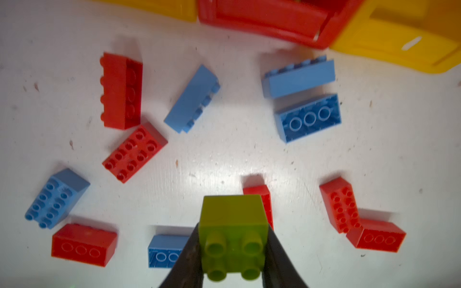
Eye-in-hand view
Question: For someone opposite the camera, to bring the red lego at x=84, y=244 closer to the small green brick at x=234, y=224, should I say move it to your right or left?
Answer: Left.

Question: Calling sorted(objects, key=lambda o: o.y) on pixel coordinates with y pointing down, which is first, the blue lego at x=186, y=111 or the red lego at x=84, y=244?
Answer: The blue lego.

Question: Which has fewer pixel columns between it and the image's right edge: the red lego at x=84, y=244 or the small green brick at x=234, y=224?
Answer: The small green brick.

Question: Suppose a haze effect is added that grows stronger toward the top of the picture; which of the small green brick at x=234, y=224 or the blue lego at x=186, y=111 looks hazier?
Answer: The blue lego.

